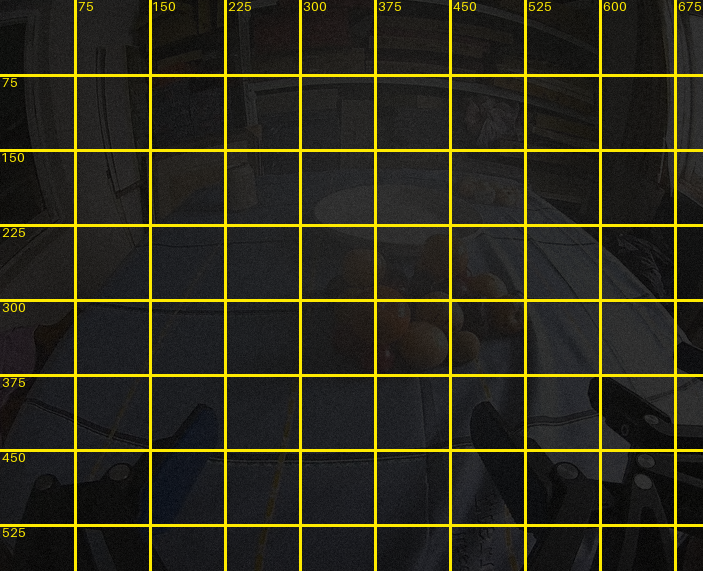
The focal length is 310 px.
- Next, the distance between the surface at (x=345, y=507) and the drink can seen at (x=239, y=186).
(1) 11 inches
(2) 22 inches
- (2)
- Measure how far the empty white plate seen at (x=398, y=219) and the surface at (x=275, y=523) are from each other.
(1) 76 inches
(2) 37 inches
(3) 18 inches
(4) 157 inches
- (3)
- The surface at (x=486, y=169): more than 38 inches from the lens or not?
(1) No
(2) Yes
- (1)
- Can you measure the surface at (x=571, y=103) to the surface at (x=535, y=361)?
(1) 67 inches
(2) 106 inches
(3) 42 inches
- (1)
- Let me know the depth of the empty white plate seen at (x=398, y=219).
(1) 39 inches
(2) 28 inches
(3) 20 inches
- (3)
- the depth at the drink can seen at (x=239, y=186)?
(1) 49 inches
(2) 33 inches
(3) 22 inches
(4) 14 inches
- (3)
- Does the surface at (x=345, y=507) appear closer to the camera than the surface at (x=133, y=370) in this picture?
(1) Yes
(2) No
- (1)
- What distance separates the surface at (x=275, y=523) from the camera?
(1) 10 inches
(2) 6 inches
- (2)
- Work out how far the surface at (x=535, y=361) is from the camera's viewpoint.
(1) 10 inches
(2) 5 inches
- (1)
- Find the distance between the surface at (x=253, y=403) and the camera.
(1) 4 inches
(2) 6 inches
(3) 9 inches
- (3)
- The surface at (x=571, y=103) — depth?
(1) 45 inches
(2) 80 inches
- (1)
